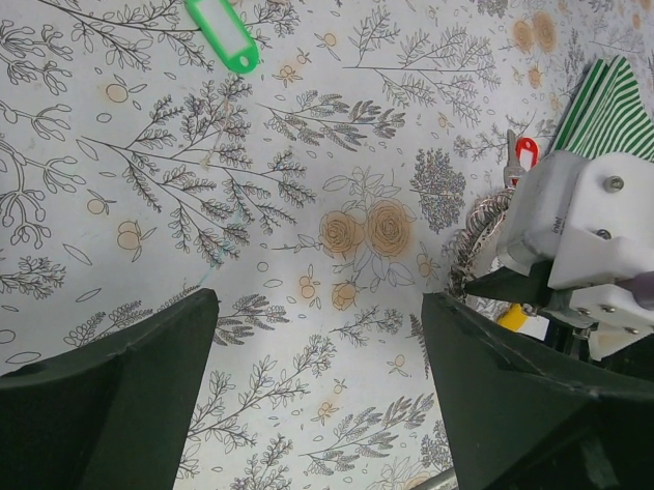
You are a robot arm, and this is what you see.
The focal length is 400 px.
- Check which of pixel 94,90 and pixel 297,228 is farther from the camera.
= pixel 297,228
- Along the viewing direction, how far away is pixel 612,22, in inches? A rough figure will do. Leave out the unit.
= 19
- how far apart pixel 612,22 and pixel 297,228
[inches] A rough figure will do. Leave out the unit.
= 20
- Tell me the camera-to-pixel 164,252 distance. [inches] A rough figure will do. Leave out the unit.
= 8
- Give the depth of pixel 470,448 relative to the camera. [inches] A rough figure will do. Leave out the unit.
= 4
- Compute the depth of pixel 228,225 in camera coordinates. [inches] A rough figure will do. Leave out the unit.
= 8
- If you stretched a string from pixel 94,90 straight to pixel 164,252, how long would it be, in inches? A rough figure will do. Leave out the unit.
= 3
